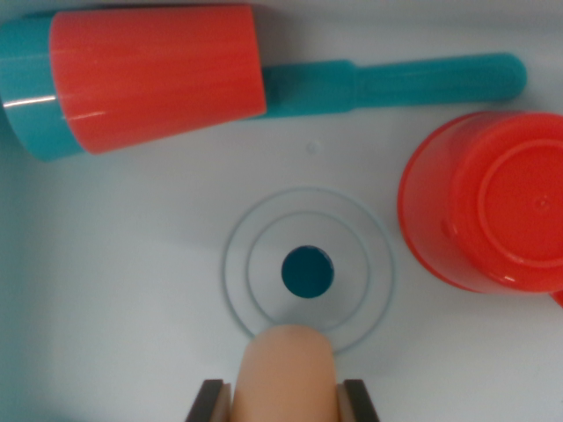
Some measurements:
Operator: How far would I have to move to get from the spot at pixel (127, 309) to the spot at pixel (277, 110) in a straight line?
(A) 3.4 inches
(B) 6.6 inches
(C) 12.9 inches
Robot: A
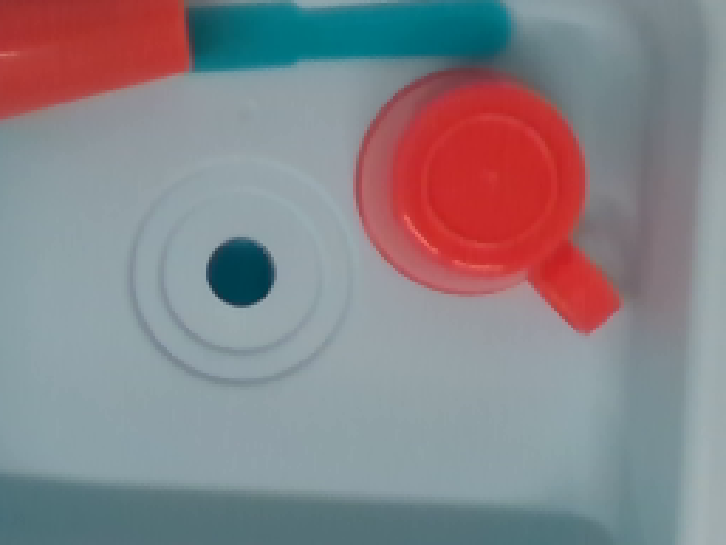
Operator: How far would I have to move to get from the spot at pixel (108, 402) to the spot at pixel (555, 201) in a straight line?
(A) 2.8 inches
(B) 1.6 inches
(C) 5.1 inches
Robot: C
